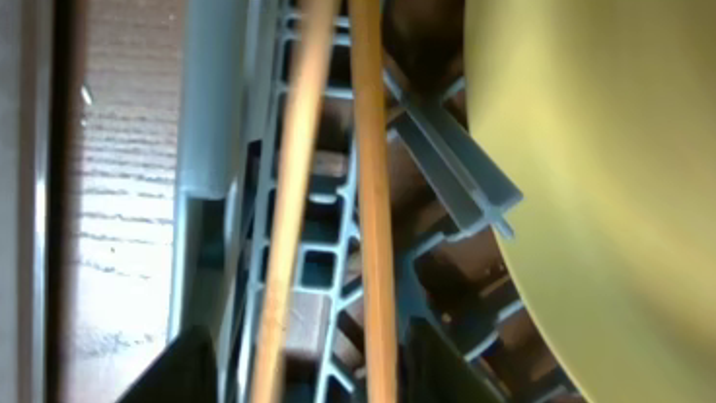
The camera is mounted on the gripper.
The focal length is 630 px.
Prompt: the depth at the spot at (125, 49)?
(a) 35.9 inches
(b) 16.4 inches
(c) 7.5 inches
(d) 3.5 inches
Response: c

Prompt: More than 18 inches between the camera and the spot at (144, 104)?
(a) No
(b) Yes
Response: a

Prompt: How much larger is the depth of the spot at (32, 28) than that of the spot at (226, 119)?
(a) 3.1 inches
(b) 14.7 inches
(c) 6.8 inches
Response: a

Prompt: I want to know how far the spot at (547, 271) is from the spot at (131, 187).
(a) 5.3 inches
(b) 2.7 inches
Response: a

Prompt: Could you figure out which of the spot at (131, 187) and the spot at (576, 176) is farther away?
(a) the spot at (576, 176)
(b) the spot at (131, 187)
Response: b

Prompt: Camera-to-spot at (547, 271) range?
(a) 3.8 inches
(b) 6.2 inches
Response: b

